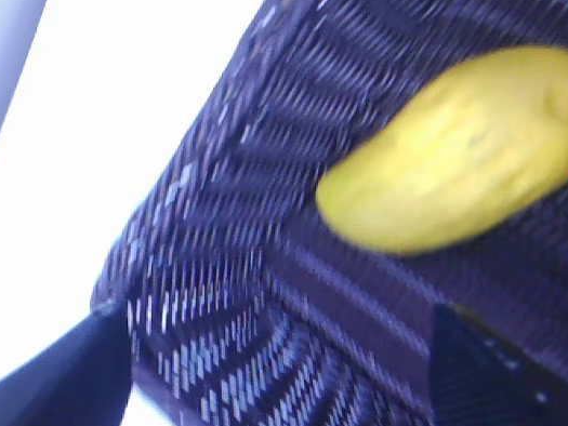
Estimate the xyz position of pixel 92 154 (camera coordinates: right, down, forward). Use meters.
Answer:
(-0.118, -0.036, 0.324)

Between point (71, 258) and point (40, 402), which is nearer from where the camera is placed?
point (40, 402)

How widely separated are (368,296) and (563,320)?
0.092 meters

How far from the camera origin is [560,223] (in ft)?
0.842

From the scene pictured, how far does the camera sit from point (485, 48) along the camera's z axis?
256 millimetres

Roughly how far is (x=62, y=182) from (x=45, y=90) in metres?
0.058

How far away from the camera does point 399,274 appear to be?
11.07 inches

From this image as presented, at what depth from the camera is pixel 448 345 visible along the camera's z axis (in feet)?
0.355

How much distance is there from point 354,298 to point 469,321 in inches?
7.21

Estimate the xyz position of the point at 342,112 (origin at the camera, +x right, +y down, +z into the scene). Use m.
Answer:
(0.030, -0.051, 0.269)

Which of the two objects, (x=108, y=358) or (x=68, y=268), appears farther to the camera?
(x=68, y=268)

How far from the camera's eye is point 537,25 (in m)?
0.249

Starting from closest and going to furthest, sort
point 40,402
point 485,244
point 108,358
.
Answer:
point 40,402, point 108,358, point 485,244

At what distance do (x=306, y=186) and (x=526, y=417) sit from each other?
0.705ft

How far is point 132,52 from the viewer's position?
12.14 inches

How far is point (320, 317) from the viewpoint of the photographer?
297mm

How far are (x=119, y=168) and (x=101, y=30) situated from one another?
8.2 cm

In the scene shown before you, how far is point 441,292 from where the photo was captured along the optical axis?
0.276 meters

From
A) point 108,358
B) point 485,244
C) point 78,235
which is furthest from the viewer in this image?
point 78,235

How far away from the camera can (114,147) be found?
1.047 ft

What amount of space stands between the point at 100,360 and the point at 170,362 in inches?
4.96

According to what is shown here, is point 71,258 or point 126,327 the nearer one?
point 126,327

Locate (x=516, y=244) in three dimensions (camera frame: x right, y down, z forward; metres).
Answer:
(0.113, 0.015, 0.263)
